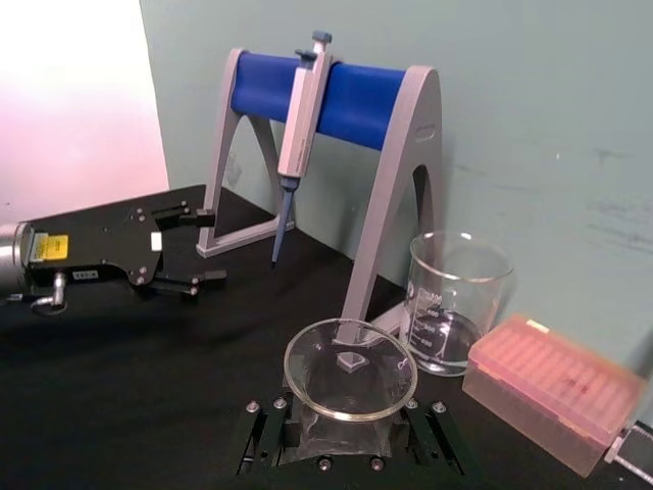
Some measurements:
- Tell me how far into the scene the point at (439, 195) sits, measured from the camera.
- 40.6 cm
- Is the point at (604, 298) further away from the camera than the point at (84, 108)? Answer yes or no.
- no
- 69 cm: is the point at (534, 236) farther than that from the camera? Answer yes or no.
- no
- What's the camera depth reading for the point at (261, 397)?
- 36.0 cm
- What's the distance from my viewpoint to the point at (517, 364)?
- 34.1 cm
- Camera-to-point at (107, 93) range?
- 91.7 cm
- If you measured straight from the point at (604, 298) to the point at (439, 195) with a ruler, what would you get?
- 17.2 cm
